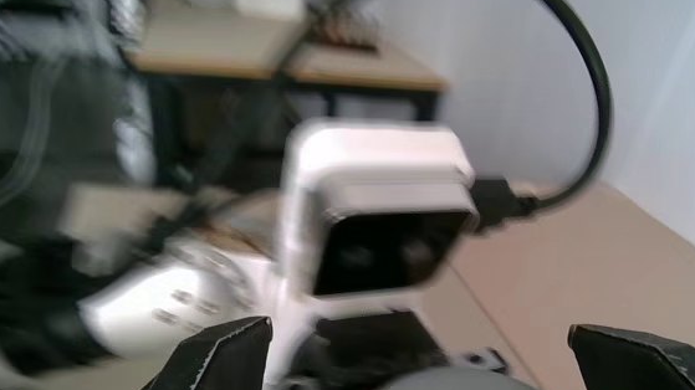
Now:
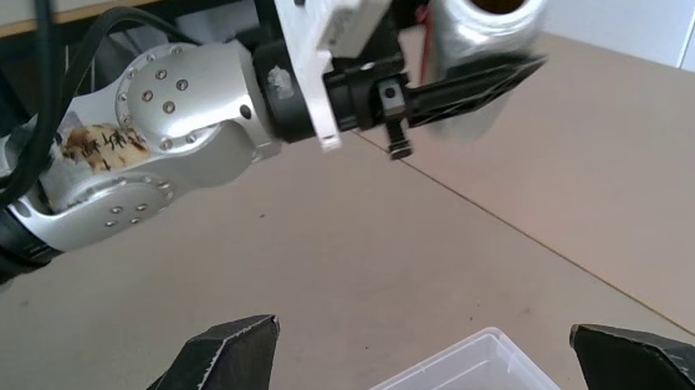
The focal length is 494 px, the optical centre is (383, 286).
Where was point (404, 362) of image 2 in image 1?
out of view
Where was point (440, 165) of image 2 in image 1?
[559, 384]
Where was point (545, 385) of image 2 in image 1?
out of view
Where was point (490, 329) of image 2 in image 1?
out of view
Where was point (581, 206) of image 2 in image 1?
out of view
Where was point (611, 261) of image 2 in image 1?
out of view
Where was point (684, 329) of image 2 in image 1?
out of view
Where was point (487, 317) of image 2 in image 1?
out of view
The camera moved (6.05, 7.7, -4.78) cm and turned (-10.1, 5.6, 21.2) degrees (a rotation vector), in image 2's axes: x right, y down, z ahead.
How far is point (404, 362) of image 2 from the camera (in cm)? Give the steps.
Match in image 1: out of view, so can't triangulate
Depth ≈ 32.3 cm
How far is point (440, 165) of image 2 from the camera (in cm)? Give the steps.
Match in image 1: (559, 384)
Lens distortion: small
Without the rotation = (559, 384) rotated by (10.1, -5.6, -21.2) degrees = (513, 237)
Parallax in x = 513 - 440 = 73 px
Pixels from centre = 513 - 383 = 130 px
Depth = (focal length × move right - pixels from centre × move ahead) / parallax = (494 × 6.05 - 130 × (-4.78)) / 73 = (2988.7 - (-621.4)) / 73 = 3610.1 / 73 = 49.5 cm
